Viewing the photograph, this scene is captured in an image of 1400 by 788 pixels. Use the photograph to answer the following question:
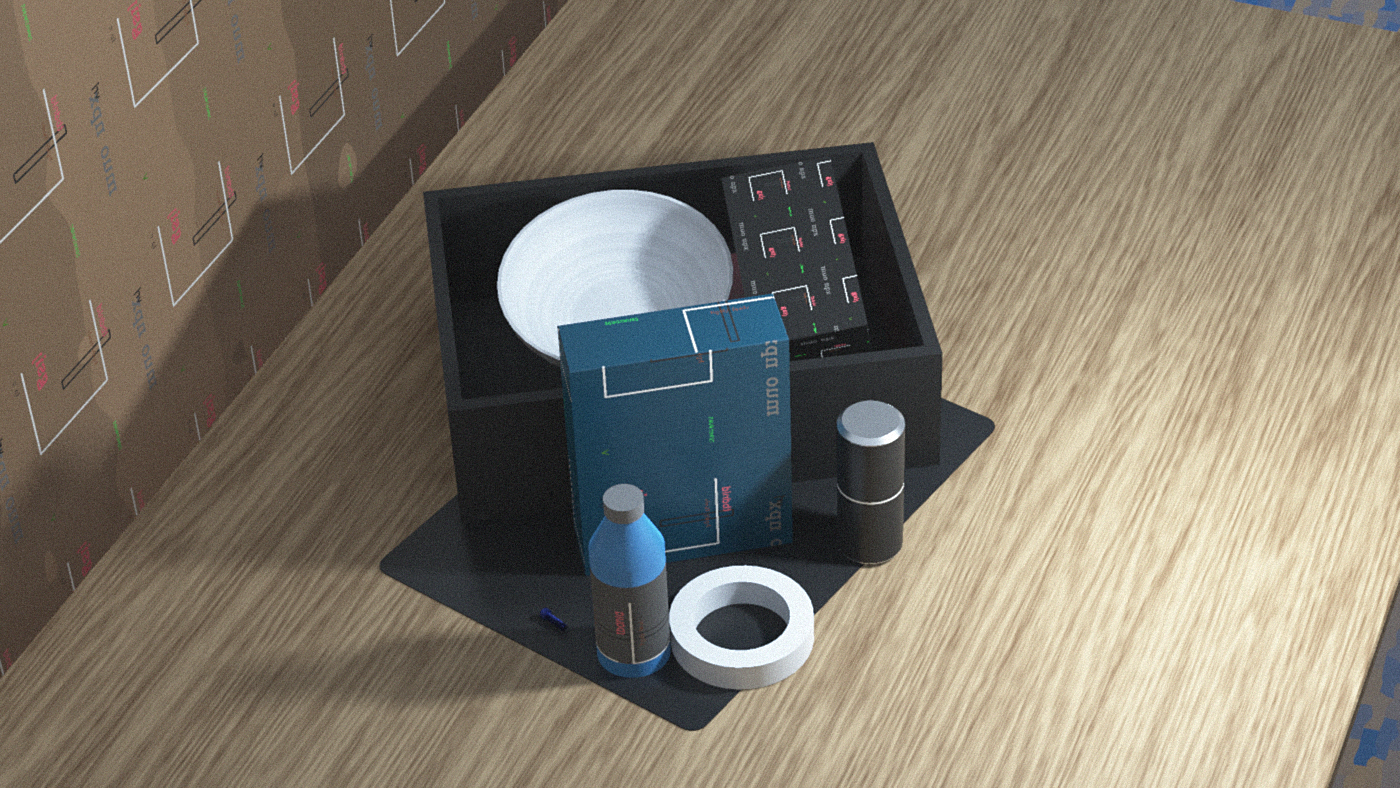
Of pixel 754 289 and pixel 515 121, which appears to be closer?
pixel 754 289

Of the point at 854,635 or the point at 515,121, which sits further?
the point at 515,121

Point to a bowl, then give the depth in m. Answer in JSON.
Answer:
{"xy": [609, 264], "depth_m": 2.440}

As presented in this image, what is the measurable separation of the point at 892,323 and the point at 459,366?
37.9cm

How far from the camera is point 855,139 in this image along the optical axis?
2.739 meters

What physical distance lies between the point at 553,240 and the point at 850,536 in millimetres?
381

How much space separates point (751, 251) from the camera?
7.712 feet

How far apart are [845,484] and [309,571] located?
1.446ft

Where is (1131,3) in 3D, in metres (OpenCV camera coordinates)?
(0.440, -0.398, 2.905)

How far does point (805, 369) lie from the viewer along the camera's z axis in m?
2.288

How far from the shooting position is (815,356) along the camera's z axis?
233.0 cm

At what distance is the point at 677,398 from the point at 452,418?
198 millimetres

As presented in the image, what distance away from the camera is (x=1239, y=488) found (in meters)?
2.342

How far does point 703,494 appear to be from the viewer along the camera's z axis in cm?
225.5

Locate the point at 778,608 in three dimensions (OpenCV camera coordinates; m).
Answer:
(0.062, 0.169, 2.242)

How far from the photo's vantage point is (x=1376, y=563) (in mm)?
2269

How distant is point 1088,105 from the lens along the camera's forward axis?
276.9cm

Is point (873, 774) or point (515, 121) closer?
point (873, 774)
